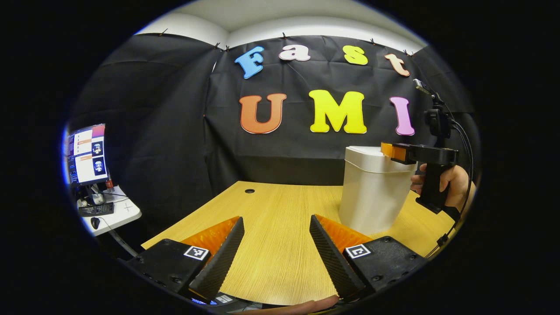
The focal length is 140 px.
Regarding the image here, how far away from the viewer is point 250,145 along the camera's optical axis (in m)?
0.791

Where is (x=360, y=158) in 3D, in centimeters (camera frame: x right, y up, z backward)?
(19.7, 1.1, -29.5)

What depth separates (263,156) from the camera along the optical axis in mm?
785

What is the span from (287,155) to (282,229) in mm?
464

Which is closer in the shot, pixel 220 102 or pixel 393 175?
pixel 393 175

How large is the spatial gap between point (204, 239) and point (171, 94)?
85.4 cm

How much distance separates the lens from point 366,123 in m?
0.664

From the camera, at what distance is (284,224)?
412 mm

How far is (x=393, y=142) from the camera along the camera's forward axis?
0.638 m

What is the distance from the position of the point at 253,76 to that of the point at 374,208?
38.40 inches

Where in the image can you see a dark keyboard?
(96,209)

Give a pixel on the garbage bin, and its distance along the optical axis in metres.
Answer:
(372, 192), 0.266 metres

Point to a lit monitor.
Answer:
[86,154]

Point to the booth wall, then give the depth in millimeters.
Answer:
(183, 144), 667 millimeters

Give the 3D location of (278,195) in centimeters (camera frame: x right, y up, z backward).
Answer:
(0.4, -17.7, -63.8)

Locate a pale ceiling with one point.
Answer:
[271, 17]

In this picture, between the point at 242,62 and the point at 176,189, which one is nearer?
the point at 176,189

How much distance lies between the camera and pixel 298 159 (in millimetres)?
748

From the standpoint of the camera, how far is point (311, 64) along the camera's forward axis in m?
0.673

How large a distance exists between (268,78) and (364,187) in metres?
0.841

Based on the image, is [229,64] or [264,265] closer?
[264,265]

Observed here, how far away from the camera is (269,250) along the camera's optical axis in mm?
292
